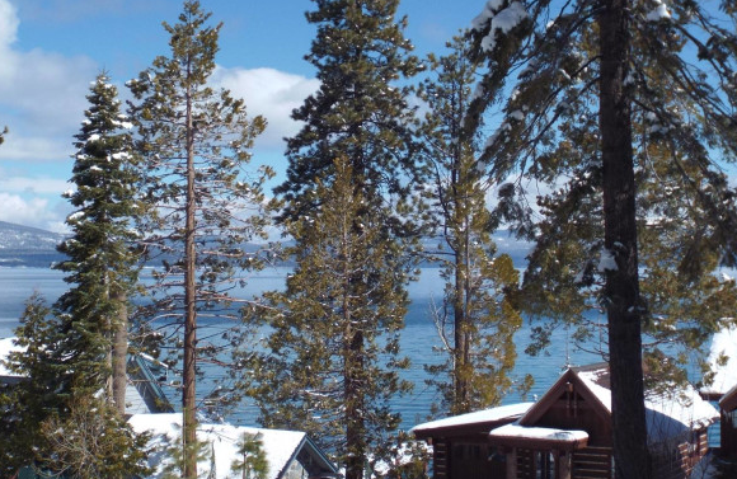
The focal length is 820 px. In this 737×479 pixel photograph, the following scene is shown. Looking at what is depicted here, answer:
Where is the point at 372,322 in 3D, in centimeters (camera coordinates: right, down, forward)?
(15, 276, 2747)

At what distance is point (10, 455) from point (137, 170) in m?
8.68

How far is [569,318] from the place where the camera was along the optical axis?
19700 millimetres

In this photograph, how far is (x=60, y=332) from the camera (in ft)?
69.1

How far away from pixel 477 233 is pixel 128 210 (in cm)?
1406

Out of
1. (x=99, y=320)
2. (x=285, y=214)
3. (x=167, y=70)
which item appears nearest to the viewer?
(x=99, y=320)

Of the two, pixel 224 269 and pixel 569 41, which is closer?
pixel 569 41

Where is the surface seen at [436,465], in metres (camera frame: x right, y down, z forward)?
(2.08, 6.90, 25.14)

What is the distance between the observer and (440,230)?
108ft

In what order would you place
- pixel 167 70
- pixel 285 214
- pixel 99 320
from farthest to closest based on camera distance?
pixel 285 214 > pixel 167 70 > pixel 99 320

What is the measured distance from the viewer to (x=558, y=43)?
10097 millimetres

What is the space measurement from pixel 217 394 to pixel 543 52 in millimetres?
18746

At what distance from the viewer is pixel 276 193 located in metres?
31.4

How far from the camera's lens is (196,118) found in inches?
1001

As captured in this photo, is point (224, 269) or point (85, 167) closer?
point (85, 167)

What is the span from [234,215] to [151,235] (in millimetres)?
2614

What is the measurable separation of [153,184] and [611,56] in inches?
737

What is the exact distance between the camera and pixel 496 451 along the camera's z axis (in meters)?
23.9

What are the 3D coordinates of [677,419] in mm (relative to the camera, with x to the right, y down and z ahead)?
(8366, 4874, 22114)

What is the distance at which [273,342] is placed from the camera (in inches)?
1052

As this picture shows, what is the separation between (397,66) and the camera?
3118cm

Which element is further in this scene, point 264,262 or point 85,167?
point 264,262

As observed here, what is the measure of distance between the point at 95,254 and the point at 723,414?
16.1m
